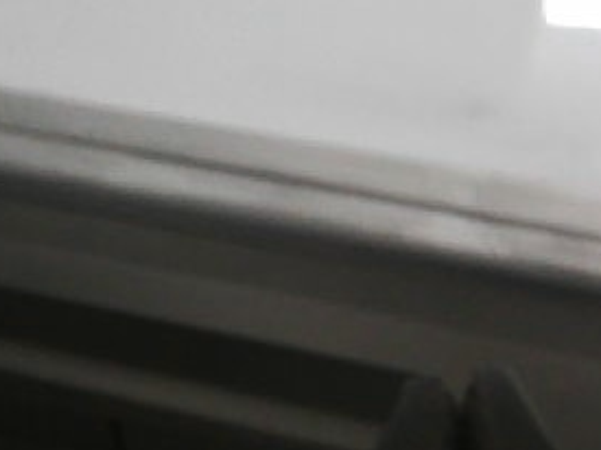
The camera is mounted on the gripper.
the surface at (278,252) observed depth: 24cm
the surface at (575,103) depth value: 22cm
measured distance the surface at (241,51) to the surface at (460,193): 6cm
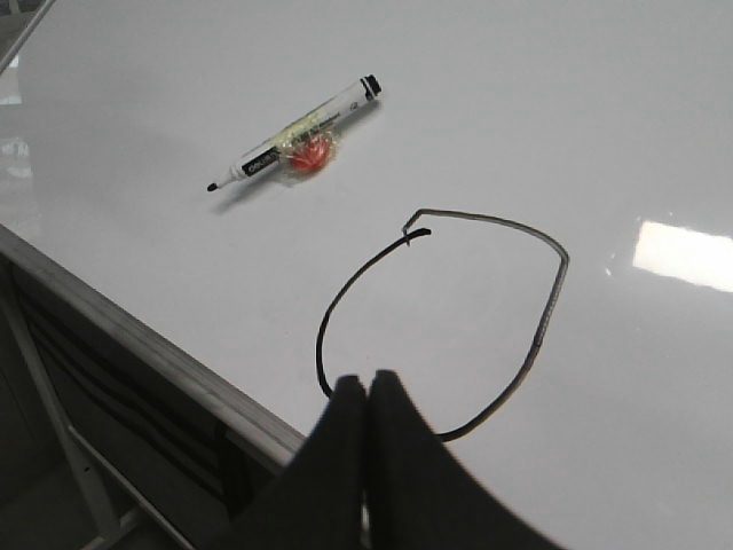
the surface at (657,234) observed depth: 28cm
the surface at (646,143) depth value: 30cm
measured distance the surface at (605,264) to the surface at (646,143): 7cm
